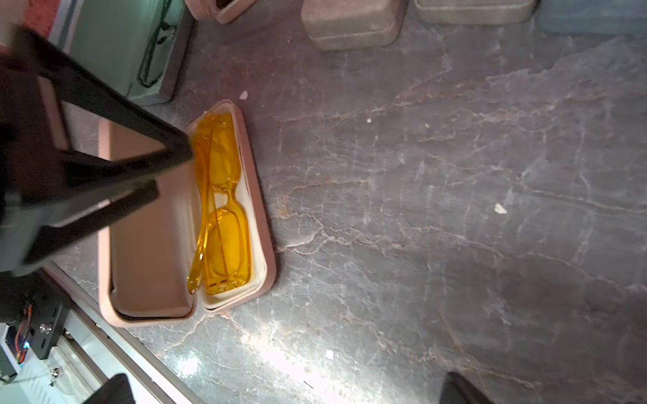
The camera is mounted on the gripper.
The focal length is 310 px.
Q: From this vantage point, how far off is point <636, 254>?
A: Approximately 6.2in
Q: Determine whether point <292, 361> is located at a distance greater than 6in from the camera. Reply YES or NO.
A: YES
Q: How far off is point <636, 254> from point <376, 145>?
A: Approximately 5.3in
